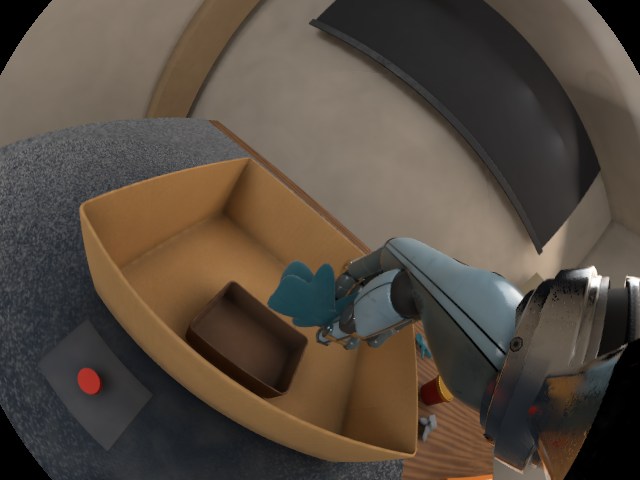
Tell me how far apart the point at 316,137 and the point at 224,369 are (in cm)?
127.7

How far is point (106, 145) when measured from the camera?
0.286m

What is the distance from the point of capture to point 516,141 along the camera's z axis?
79.2 cm

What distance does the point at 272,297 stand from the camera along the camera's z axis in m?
0.166

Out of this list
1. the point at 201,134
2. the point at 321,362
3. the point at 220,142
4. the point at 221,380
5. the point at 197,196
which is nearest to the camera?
the point at 221,380

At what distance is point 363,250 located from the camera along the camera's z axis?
0.773m

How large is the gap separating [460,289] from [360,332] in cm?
7.7

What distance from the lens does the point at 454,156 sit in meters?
1.035

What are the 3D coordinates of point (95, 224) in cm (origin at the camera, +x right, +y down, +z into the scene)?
(-21.3, -1.5, 12.6)

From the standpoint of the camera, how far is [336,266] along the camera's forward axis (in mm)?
402

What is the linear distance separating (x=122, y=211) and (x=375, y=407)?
1.297 ft

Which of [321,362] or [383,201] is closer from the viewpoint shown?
[321,362]

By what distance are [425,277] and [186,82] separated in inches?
69.17

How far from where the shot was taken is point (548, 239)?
0.906 metres

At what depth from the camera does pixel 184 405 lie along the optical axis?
15.9 cm

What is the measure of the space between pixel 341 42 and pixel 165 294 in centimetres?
147.9

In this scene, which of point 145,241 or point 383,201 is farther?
point 383,201

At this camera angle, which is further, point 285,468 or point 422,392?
point 422,392

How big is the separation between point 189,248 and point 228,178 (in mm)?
136

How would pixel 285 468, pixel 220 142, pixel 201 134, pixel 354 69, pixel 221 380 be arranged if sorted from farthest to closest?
pixel 354 69, pixel 220 142, pixel 201 134, pixel 285 468, pixel 221 380

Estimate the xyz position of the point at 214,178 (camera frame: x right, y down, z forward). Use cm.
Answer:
(-16.3, -9.5, 29.8)

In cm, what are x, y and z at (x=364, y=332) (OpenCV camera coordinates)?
(2.7, 5.6, 12.1)

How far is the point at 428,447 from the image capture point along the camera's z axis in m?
0.287
